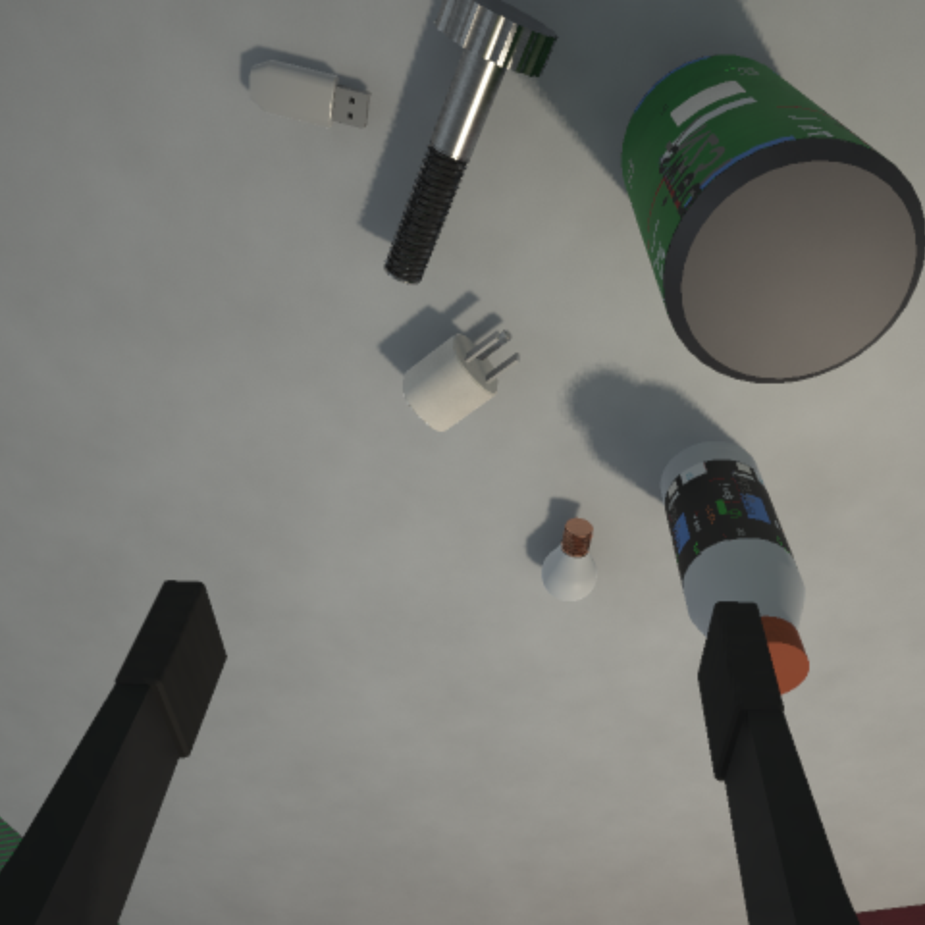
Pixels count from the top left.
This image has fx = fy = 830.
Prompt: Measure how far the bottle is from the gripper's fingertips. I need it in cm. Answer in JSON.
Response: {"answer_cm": 21.6}

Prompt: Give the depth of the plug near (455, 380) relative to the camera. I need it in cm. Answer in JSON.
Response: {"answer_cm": 33.6}

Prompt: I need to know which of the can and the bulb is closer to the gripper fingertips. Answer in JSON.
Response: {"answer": "can"}

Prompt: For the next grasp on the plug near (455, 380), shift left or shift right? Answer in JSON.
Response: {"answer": "left"}

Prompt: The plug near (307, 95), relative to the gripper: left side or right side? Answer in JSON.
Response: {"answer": "left"}

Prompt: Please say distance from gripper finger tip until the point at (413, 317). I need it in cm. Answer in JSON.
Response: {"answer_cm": 23.9}

